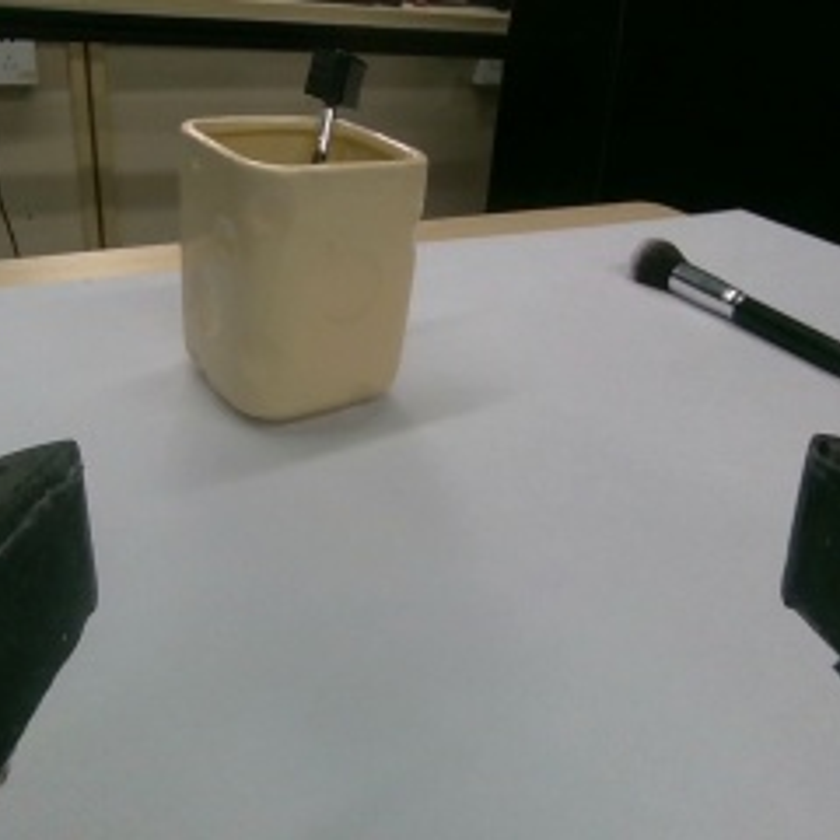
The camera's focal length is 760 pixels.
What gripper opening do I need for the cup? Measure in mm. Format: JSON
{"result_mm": 94}

